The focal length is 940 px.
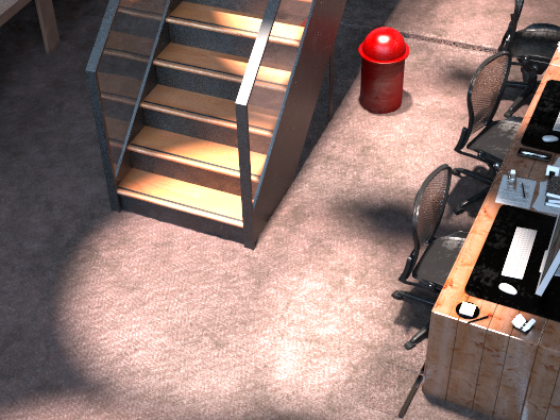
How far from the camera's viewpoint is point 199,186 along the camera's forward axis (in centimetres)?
708

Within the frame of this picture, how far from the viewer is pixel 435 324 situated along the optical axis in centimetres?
546

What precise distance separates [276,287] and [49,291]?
1.61 meters

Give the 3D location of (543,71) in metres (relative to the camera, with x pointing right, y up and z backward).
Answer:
(2.16, 1.13, -7.94)

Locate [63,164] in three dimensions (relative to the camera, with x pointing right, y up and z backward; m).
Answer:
(-1.79, 0.38, -7.67)

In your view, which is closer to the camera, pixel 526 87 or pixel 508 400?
pixel 508 400

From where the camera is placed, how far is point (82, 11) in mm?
9531

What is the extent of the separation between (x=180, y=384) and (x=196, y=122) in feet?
6.83

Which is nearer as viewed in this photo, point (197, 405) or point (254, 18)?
point (197, 405)

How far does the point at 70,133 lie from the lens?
7.98 meters

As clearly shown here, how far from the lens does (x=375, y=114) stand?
8076 millimetres

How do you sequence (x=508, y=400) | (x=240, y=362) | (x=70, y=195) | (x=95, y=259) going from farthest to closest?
(x=70, y=195) → (x=95, y=259) → (x=240, y=362) → (x=508, y=400)

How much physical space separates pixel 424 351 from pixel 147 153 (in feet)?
8.27

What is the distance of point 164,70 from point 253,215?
139 cm

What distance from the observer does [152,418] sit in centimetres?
576

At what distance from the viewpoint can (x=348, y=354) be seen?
6.12m

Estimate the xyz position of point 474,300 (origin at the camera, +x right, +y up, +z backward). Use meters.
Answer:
(1.10, -0.51, -5.46)

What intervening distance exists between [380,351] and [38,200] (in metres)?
2.98

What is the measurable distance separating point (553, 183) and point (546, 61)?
196 cm

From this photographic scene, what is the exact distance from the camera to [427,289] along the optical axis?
5.93m

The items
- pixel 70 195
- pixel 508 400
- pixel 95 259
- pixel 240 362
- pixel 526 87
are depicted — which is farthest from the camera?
pixel 526 87

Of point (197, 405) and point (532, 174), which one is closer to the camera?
point (197, 405)

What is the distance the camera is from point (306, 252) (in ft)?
22.4
